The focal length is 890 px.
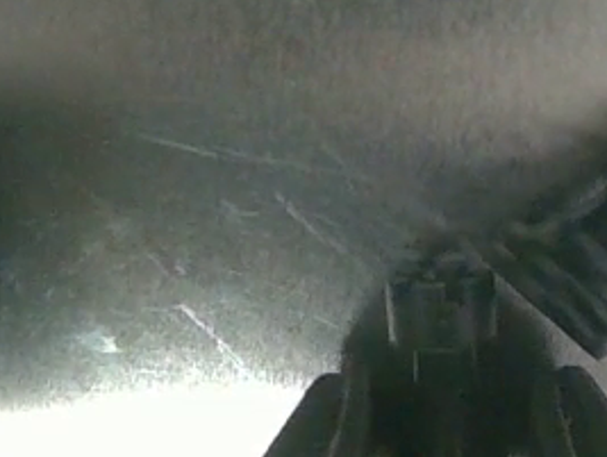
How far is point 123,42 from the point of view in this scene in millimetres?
93

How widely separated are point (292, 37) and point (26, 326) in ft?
0.143

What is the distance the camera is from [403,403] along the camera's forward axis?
9.4 cm

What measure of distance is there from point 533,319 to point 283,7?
0.042 meters

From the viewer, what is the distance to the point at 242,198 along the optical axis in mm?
97

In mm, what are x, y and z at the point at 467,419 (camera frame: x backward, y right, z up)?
(-91, 17, -19)

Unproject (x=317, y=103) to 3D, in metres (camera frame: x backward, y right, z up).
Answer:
(-0.092, 0.002, 0.013)

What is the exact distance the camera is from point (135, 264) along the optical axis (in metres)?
0.100

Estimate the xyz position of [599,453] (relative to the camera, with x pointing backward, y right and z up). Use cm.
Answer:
(-8.0, 2.6, -2.0)

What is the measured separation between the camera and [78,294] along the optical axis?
0.102m

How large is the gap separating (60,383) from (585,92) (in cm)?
6.6

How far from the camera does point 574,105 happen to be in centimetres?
8.9

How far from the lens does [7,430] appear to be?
108mm

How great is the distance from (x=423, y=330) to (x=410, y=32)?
0.098ft

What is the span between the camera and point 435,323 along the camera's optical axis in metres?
0.089

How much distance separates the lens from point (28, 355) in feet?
0.345
